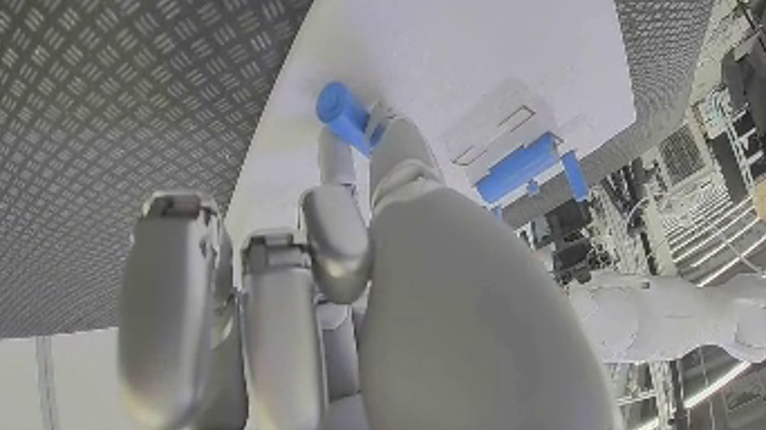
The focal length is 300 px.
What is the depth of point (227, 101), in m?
0.102
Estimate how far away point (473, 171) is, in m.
0.206
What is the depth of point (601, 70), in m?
0.174
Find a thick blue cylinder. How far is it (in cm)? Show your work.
Position in the image: (334, 106)
Edge pixels: (335, 134), (361, 103)
Size in pixels = √((361 − 335)² + (134 − 103)²) = 40 px
Physical size ≈ 1.4 cm
Distance = focal length × physical size / size in pixels = 300 × 1.4 / 40 = 10.5 cm
